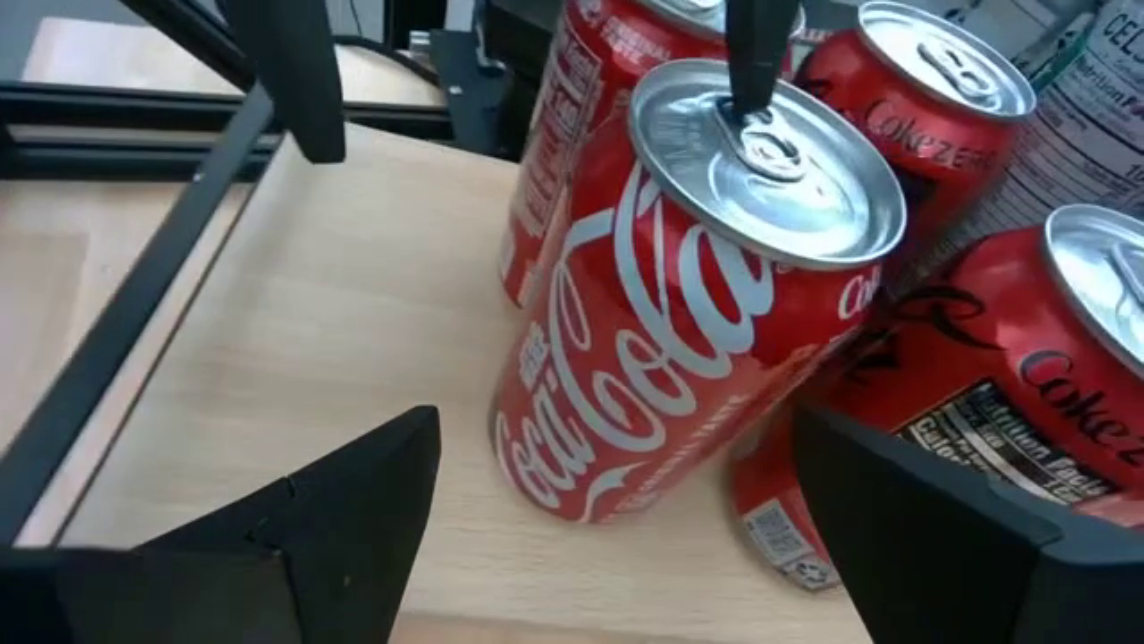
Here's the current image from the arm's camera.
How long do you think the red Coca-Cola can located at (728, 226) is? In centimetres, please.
About 12.2 centimetres
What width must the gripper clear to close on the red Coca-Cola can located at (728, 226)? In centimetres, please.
About 5.6 centimetres
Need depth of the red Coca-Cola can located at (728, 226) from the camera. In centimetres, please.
About 8.9 centimetres
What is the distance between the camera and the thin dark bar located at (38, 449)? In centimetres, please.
About 12.4 centimetres
